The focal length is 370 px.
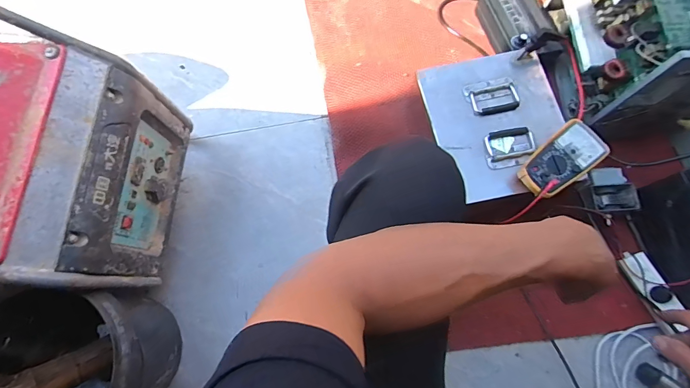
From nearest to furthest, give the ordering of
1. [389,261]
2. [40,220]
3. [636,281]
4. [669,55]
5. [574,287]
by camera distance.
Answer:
[389,261]
[574,287]
[40,220]
[669,55]
[636,281]

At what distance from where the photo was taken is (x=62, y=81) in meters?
0.568

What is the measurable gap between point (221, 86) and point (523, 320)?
37.19 inches

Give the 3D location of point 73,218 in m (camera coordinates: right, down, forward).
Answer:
(-0.423, 0.038, 0.562)

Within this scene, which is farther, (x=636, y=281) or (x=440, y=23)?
(x=440, y=23)

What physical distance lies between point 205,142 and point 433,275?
80.2 centimetres

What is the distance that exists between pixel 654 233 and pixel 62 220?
115.5cm

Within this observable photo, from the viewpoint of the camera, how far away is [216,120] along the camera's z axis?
38.74 inches

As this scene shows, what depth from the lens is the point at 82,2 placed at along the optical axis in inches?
44.64

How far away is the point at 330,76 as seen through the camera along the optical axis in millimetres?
1014

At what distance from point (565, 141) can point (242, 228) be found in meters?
0.715

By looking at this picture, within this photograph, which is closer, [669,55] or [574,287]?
[574,287]

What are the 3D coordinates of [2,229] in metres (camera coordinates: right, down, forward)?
(-0.481, 0.050, 0.502)

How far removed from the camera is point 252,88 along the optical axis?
1.021 metres

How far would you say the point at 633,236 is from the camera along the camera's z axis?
35.62 inches

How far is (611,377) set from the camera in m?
0.815

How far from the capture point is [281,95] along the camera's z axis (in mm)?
1017

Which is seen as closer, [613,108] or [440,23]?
[613,108]

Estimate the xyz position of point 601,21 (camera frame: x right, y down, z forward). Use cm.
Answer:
(59.8, -40.5, 90.8)

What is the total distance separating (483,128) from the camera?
784 millimetres

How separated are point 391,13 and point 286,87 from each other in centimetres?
37.8

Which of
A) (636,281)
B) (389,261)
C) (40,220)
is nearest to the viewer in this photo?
(389,261)

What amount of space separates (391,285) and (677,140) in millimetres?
1003
